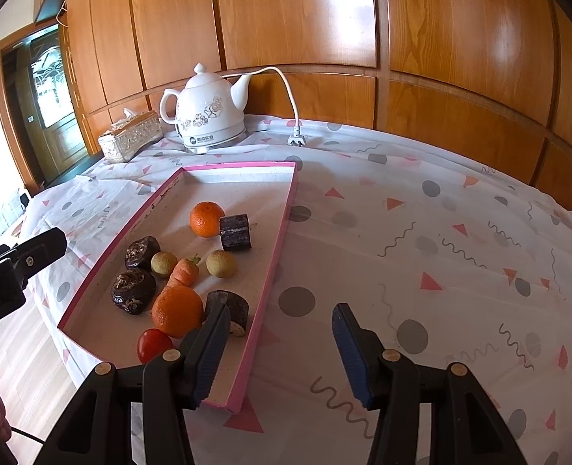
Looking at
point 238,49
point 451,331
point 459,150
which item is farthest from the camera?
point 238,49

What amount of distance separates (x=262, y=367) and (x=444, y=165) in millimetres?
424

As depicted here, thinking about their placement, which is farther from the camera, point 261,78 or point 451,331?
point 261,78

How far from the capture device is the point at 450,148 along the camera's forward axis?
38.9 cm

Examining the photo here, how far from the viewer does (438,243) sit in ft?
0.813

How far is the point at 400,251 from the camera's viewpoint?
23.9 centimetres

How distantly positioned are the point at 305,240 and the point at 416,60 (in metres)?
0.404

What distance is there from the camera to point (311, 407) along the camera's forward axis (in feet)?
0.425

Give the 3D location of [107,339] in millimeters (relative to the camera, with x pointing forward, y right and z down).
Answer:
(163, -165, 97)

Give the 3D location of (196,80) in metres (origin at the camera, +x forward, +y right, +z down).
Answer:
(0.412, -0.184, -0.323)

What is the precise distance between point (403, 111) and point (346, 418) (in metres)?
0.497

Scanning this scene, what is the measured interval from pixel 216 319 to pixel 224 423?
93mm

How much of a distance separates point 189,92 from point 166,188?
247 millimetres

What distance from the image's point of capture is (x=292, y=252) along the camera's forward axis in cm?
24.1

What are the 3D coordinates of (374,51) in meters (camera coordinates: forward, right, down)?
(0.346, 0.170, -0.348)

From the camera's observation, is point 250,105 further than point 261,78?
Yes

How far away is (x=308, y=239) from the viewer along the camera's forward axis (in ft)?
0.837

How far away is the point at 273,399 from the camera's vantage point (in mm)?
135

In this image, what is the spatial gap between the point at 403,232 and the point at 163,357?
0.270 meters

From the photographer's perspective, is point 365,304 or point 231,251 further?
point 231,251

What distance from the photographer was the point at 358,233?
26.3 centimetres

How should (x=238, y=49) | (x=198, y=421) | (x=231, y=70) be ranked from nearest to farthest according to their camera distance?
(x=198, y=421), (x=238, y=49), (x=231, y=70)

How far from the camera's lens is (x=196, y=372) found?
0.066 meters
